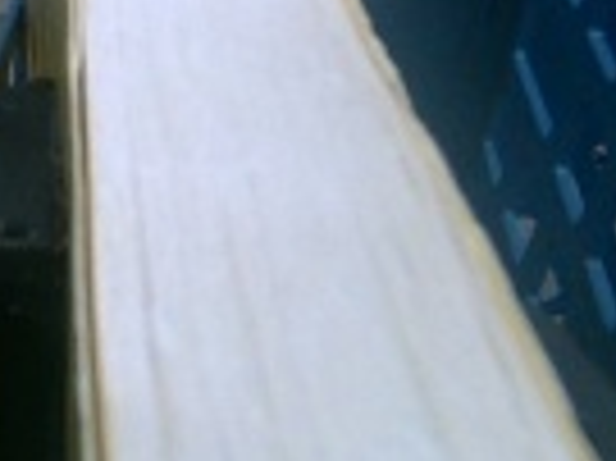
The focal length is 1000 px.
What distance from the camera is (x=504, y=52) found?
0.18 meters

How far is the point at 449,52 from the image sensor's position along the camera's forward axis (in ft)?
0.60

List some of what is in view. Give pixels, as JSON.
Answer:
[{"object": "book", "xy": [271, 244]}]

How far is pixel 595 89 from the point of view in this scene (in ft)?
0.45

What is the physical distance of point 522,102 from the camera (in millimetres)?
166

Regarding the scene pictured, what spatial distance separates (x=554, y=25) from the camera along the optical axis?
0.505ft
